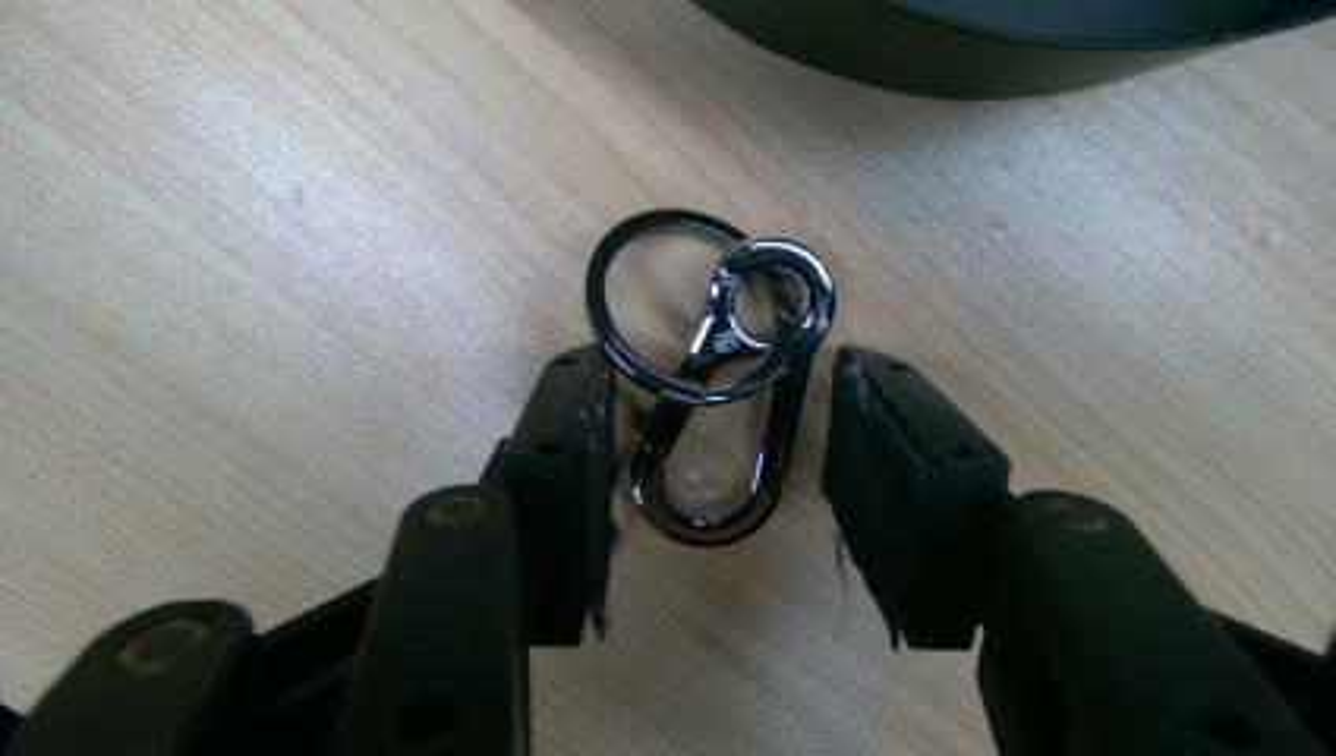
Question: Measure longest side of the silver carabiner clip near column 776, row 259. (in cm) Return JSON.
Answer: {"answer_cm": 4.3}

Question: For this image, determine the depth of the silver carabiner clip near column 776, row 259. (in cm) Return JSON.
Answer: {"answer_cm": 8.8}

Question: is the silver carabiner clip near column 776, row 259 over 1.1 centimeters wide
Return JSON.
Answer: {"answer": true}

